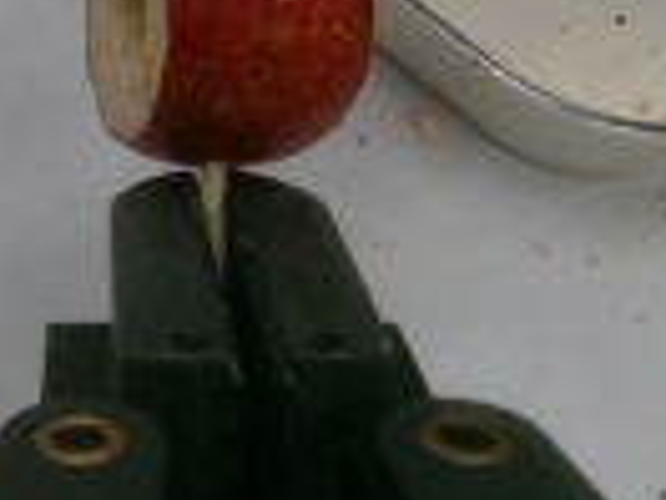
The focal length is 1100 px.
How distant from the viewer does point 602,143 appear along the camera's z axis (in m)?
0.168

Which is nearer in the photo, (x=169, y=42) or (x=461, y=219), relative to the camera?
(x=169, y=42)

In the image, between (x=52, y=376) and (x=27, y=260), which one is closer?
(x=52, y=376)

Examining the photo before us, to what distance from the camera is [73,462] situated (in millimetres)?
68

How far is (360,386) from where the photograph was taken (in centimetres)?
7.8

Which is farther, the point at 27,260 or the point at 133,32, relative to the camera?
the point at 27,260

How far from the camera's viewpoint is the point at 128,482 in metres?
0.067

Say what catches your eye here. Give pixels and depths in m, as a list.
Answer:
- thin wooden skewer [214,194]: 0.099 m

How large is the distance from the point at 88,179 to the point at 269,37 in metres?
0.080

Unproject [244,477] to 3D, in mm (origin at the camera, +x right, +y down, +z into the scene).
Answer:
(-7, 17, 84)

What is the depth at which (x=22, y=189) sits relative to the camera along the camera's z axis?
15.7cm

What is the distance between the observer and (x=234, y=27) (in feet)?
0.284

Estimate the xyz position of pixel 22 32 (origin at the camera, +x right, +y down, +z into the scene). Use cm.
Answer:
(-5.1, -3.6, 17.4)

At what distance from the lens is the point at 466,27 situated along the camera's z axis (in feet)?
0.633

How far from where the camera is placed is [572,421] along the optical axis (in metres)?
0.157

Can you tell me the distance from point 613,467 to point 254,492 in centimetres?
8.4

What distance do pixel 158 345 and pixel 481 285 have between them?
95 mm
